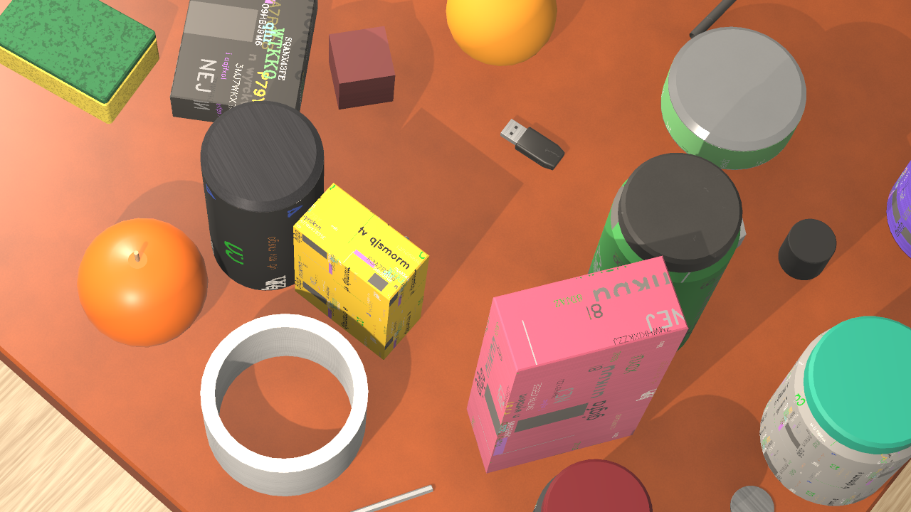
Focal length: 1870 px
Of the two, the surface at (x=882, y=502) and the cube located at (x=361, y=67), the one nearest the camera is the cube located at (x=361, y=67).
The estimated depth of the box located at (x=359, y=270) from the camera is 100 cm.
Relative to the camera, the jar located at (x=843, y=413) sits at a depth of 98 cm.
The distance between the camera and the surface at (x=788, y=91) comes out to 113 cm.
Of the surface at (x=211, y=377) and the surface at (x=885, y=499), the shallower in depth is the surface at (x=211, y=377).
In camera coordinates, the surface at (x=175, y=486) has a depth of 105 cm.
In this image, the depth of the surface at (x=318, y=168) is roughly 100 cm.
The camera is separated from the surface at (x=808, y=476) by 103 cm.
